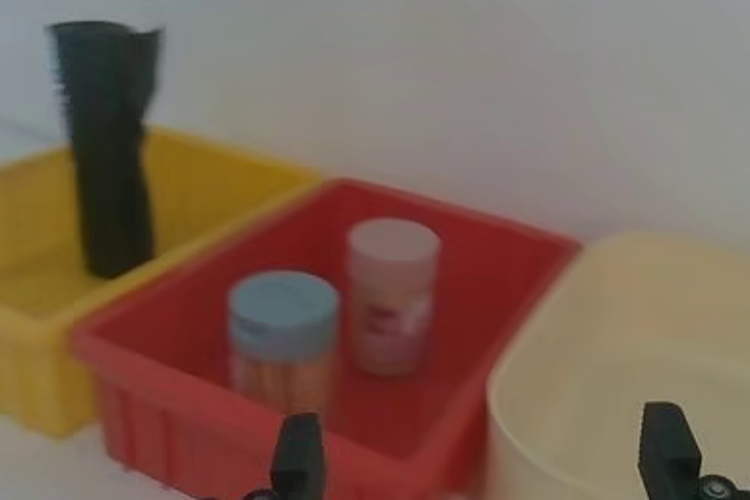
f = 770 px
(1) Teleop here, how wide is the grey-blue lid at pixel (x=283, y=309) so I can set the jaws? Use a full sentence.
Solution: A grasp on the grey-blue lid at pixel (x=283, y=309) requires a jaw opening of about 4.6 cm.
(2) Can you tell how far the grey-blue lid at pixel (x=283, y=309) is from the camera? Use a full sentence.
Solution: The grey-blue lid at pixel (x=283, y=309) lies at roughly 33.1 cm from the camera.
